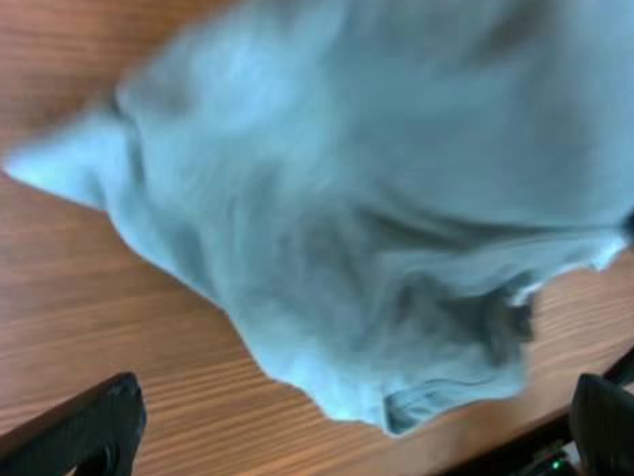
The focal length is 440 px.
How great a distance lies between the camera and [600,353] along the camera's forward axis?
40.2cm

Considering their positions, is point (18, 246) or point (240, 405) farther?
point (240, 405)

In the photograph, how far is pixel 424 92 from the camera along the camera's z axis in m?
0.152

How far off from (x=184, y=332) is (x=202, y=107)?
9.4cm

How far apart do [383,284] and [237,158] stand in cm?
7.3

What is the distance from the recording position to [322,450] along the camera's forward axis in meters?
0.279

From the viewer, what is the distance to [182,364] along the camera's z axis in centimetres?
19.1

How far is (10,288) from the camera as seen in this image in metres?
0.144

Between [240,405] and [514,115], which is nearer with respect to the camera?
[514,115]

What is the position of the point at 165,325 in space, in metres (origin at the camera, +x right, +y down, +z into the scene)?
(-0.057, 0.033, 0.176)

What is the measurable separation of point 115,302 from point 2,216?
0.146 feet

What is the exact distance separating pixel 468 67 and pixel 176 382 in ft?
0.565

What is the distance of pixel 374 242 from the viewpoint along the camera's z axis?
6.50 inches

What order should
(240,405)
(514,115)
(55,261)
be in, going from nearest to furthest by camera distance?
(55,261) → (514,115) → (240,405)

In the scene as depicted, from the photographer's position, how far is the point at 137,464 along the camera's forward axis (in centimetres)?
21.5

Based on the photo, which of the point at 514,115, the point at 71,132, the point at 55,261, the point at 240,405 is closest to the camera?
the point at 71,132

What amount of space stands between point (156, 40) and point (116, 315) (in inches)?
3.76

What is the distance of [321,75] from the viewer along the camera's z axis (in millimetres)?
136

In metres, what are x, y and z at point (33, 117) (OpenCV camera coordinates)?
(-0.073, -0.031, 0.121)

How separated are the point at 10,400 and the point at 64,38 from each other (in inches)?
5.03

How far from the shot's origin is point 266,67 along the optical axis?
12.7 centimetres

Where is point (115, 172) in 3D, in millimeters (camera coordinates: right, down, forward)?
(-57, -19, 131)

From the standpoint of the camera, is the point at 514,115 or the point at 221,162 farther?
the point at 514,115
